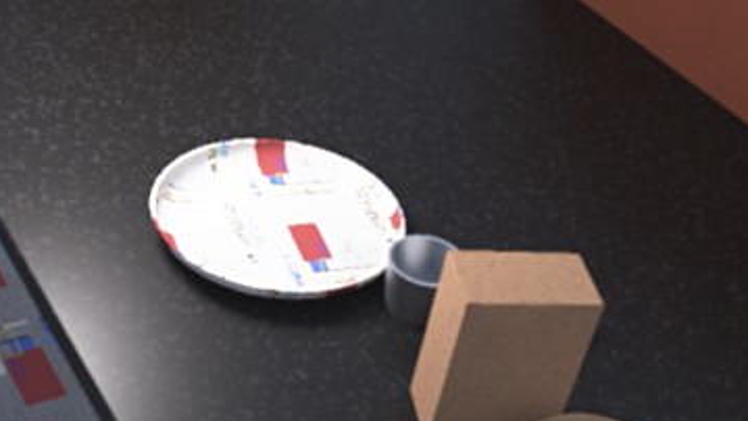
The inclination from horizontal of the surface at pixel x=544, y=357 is 90 deg.
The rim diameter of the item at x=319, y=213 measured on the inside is 23.7 cm.
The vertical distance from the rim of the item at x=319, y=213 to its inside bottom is 2.1 cm.
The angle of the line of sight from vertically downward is 55 deg.
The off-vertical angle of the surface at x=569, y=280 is 90 deg.
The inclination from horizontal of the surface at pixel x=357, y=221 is 0 deg.
